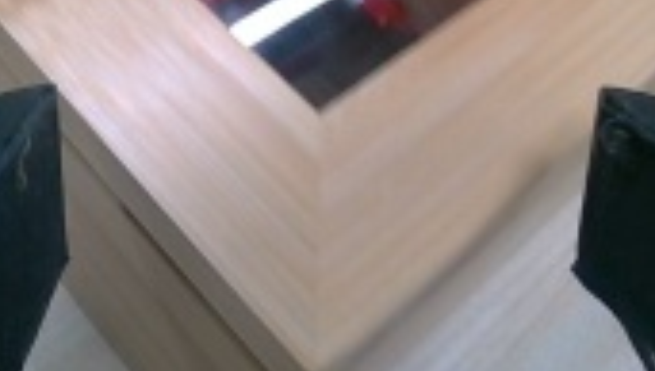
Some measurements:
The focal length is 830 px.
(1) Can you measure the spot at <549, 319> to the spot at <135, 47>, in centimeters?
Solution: I get 12.5 cm.
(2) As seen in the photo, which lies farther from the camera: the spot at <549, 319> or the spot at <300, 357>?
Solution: the spot at <549, 319>
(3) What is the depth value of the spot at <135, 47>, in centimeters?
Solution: Maybe 10.6 cm.
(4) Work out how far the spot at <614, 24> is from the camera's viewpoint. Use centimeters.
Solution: Its depth is about 12.2 cm.
